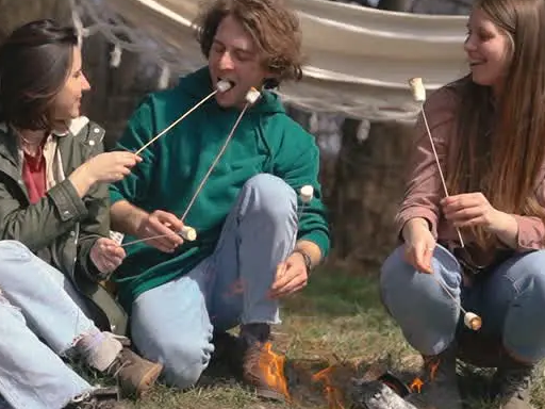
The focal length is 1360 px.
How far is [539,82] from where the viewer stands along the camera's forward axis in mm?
3017

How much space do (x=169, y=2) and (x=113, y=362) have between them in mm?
1574

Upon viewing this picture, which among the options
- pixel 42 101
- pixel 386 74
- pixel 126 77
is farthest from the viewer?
pixel 126 77

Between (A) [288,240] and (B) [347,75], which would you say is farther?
(B) [347,75]

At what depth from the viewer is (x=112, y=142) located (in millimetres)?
8185

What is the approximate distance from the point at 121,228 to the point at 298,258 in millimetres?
420

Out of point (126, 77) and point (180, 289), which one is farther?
point (126, 77)

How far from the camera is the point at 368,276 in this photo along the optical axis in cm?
744

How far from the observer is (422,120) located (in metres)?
3.19

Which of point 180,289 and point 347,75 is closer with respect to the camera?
point 180,289

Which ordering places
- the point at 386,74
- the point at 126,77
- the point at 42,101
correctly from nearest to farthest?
the point at 42,101 → the point at 386,74 → the point at 126,77

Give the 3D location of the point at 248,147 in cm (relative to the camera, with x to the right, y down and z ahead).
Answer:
(-6, -14, 327)

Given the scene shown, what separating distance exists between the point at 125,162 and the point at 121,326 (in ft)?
1.30

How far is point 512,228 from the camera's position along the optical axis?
9.59 feet

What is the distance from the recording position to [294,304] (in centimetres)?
521

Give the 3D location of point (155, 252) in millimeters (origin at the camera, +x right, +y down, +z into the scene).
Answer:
(-278, 116, 3242)

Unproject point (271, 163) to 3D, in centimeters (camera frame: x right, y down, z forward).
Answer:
(0, -10, 327)

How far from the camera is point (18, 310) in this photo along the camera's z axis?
291cm

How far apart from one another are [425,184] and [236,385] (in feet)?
2.20

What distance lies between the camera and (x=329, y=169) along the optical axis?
8.75 m

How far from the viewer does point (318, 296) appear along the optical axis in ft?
17.9

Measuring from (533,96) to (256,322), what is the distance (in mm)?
830

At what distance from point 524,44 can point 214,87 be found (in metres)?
0.76
